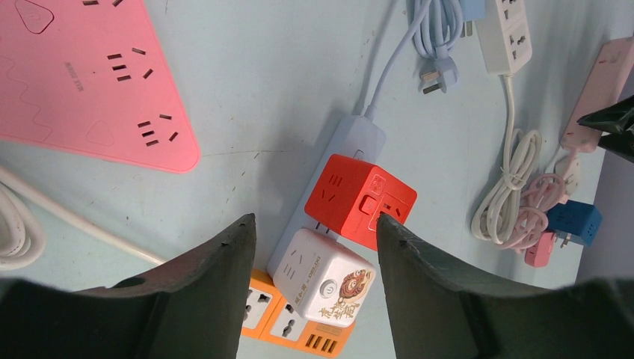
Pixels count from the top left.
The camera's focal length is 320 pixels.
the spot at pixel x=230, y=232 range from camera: 115 mm
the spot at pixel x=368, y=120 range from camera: 304 mm
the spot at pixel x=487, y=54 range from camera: 397 mm
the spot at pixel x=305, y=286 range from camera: 242 mm
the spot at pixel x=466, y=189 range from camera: 443 mm
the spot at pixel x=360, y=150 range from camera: 304 mm
